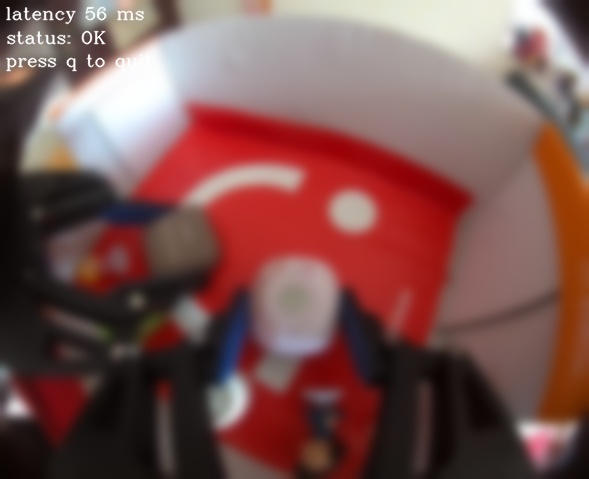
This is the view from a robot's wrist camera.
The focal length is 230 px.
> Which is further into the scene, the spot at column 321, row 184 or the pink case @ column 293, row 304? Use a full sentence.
Checking the spot at column 321, row 184 against the pink case @ column 293, row 304, the farther from the camera turns out to be the spot at column 321, row 184.
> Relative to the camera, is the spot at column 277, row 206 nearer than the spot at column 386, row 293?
No
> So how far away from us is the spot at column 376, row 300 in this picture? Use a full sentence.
The distance from the camera to the spot at column 376, row 300 is 12.0 cm.
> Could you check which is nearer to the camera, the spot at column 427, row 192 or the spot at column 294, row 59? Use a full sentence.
In the comparison between the spot at column 427, row 192 and the spot at column 294, row 59, the closer to the camera is the spot at column 294, row 59.
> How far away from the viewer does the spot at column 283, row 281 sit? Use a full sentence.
Looking through the camera, the spot at column 283, row 281 is about 10.5 cm away.
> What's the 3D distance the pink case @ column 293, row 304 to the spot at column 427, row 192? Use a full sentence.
The vector from the pink case @ column 293, row 304 to the spot at column 427, row 192 has a length of 11.6 cm.
